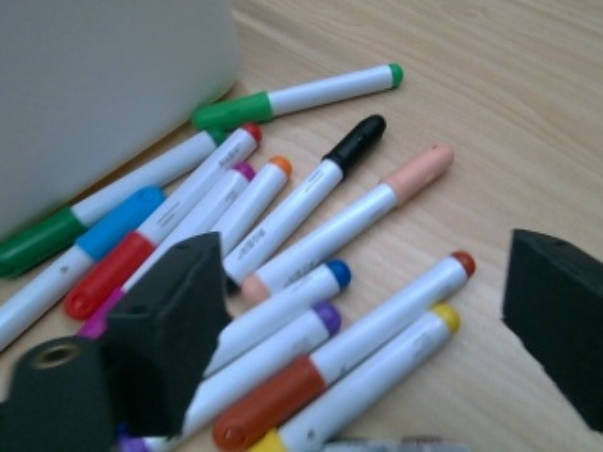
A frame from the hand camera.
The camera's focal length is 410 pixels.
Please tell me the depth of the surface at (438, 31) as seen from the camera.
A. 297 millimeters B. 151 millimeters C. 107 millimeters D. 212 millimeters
A. 297 millimeters
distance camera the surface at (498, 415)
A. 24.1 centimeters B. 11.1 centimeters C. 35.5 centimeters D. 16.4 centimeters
D. 16.4 centimeters
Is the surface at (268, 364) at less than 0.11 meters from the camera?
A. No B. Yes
A. No
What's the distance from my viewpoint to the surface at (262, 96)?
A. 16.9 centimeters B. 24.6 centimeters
B. 24.6 centimeters
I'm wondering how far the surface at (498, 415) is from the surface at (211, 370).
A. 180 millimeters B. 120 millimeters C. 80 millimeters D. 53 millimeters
B. 120 millimeters
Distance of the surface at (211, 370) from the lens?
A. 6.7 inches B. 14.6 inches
A. 6.7 inches
